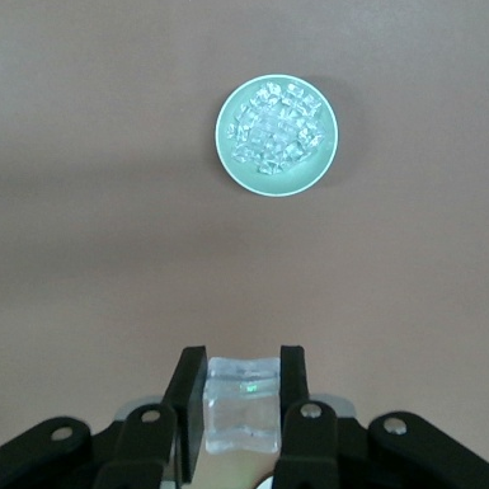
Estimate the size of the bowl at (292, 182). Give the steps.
Actual size ≈ 13.6 cm
Edges: (276, 74), (276, 196)
Size in the image = 196 - 74 = 122 px
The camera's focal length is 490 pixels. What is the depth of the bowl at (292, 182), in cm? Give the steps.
Depth = focal length · actual size / size in the image = 490 · 13.6 / 122 = 54.6 cm
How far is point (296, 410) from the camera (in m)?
0.117
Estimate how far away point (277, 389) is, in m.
0.142
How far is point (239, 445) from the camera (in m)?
0.145
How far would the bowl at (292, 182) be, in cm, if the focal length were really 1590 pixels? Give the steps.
Depth = focal length · actual size / size in the image = 1590 · 13.6 / 122 = 177.2 cm
